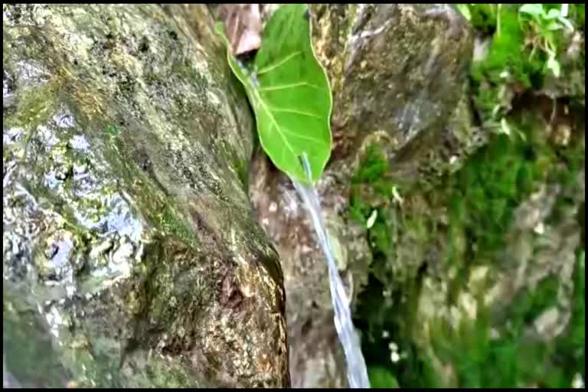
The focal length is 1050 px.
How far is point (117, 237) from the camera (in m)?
0.698
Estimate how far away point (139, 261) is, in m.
0.698
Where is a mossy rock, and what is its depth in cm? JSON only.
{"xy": [131, 207], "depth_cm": 70.9}
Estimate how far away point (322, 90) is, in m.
0.960
